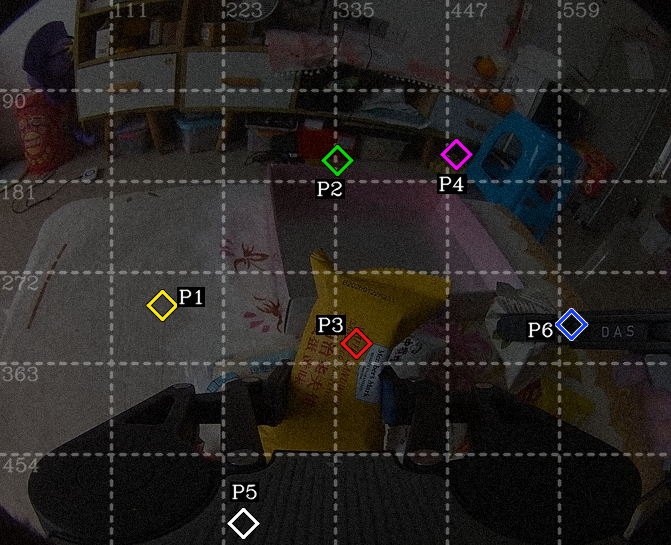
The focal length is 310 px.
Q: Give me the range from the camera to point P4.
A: roughly 54 inches
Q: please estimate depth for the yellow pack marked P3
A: roughly 5 inches
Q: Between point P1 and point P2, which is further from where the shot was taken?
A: point P2
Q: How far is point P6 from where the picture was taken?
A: roughly 5 inches
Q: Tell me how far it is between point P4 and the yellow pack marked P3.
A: roughly 61 inches
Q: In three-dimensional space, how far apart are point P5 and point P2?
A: roughly 48 inches
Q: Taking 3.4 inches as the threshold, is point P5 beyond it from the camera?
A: no
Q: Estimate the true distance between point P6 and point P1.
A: roughly 12 inches
